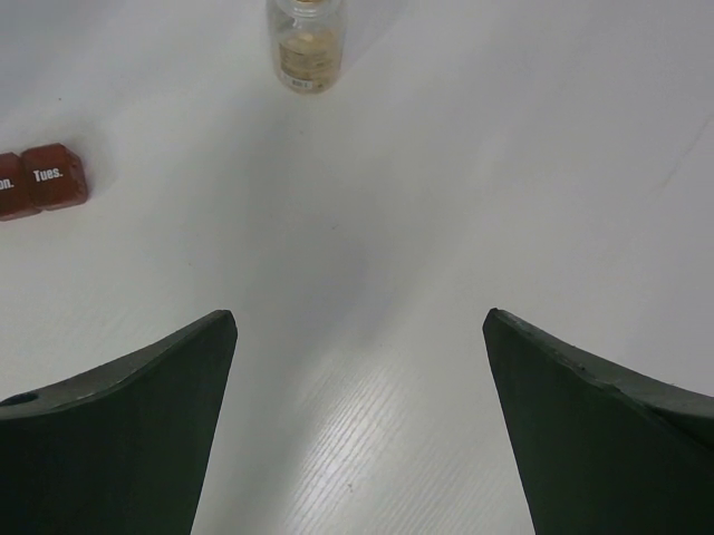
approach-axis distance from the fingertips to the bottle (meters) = 0.188
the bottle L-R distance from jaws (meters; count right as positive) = -0.031
